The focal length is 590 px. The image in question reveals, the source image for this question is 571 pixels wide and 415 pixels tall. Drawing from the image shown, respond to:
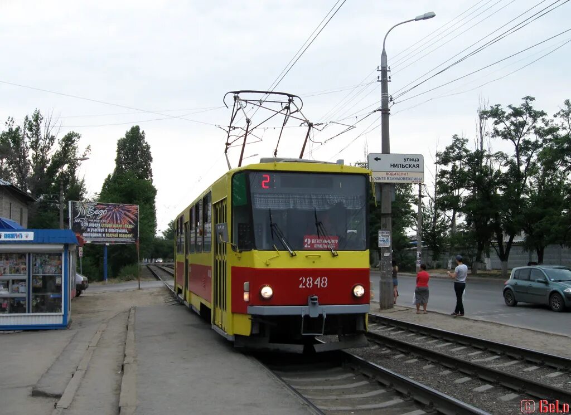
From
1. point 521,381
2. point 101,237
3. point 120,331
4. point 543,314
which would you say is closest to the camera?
point 521,381

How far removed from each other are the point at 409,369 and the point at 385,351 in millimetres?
1689

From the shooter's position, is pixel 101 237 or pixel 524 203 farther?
pixel 101 237

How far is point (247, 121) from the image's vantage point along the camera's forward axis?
48.3ft

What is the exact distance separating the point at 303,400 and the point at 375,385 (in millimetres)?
1971

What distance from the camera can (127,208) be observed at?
45719 millimetres

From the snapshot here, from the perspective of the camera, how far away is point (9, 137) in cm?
5806

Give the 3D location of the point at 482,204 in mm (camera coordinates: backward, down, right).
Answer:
(-38594, -220, 12989)

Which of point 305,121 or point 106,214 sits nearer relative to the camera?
point 305,121

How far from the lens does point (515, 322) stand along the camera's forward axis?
1546 centimetres

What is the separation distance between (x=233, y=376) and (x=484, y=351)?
16.9 ft

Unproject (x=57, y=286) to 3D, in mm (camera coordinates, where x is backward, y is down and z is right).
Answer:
(-15188, 2039, -5907)

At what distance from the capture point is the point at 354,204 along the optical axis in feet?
32.0

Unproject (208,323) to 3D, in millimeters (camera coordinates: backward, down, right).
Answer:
(-15180, 3021, -1987)

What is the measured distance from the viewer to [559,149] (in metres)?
28.9

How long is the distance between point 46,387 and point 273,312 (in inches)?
133

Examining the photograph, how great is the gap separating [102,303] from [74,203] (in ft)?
67.1

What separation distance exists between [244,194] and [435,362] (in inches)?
169

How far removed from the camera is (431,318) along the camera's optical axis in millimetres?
16328

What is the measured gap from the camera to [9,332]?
14492mm

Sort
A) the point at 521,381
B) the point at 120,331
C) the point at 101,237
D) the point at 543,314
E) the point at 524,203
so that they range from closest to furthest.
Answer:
the point at 521,381 → the point at 120,331 → the point at 543,314 → the point at 524,203 → the point at 101,237

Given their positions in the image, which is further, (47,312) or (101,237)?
(101,237)

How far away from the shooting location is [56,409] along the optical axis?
6613 mm
